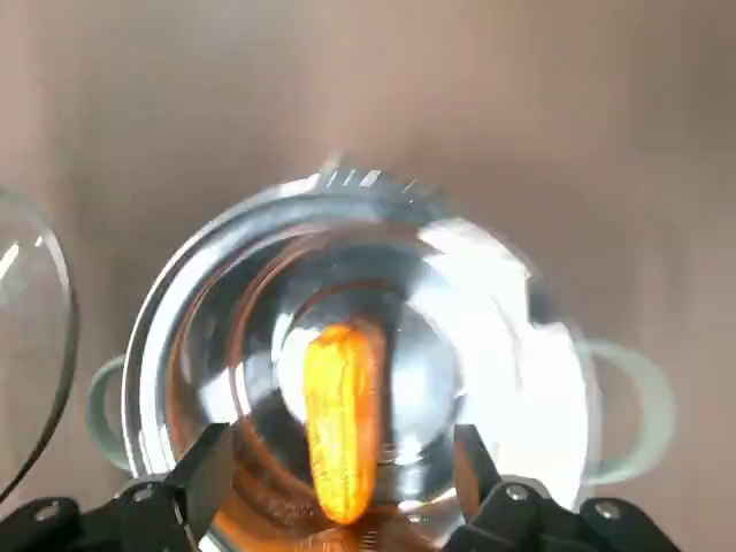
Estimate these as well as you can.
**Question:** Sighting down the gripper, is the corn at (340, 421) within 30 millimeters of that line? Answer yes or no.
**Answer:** no

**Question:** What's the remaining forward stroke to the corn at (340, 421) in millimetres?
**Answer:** ~111 millimeters

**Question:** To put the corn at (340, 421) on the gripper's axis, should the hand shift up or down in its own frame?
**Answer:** down

